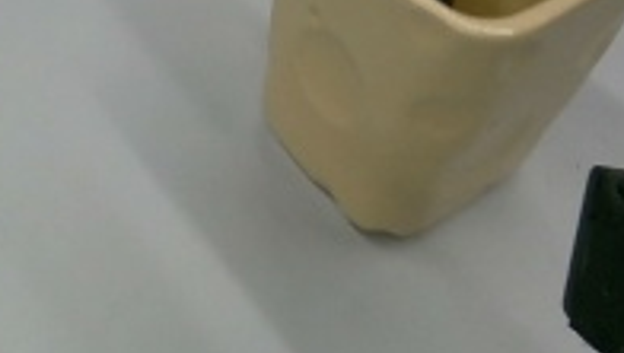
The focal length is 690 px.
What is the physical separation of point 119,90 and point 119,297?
9.3 cm

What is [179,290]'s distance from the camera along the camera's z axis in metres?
0.238

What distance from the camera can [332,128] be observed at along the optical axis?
231mm

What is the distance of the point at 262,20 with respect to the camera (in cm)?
31.3

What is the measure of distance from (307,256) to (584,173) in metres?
0.114

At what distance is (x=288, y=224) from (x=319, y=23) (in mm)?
82

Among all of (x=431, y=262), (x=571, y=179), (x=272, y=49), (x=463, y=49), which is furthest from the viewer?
(x=571, y=179)

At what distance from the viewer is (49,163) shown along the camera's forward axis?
0.256 metres

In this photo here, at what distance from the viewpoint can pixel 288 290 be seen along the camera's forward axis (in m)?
0.244

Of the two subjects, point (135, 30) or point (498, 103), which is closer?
point (498, 103)

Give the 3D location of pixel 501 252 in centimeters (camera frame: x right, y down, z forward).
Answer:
(6.5, 2.7, 26.5)

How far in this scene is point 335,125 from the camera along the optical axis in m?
0.229

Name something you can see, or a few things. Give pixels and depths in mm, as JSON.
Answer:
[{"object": "cup", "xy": [450, 62], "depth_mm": 177}]

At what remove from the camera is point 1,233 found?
238 mm

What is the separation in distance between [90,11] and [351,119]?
5.96 inches

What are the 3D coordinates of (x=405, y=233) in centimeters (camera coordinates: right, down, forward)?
(3.1, 2.0, 25.3)

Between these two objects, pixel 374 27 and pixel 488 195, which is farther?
pixel 488 195

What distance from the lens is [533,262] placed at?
0.265 metres
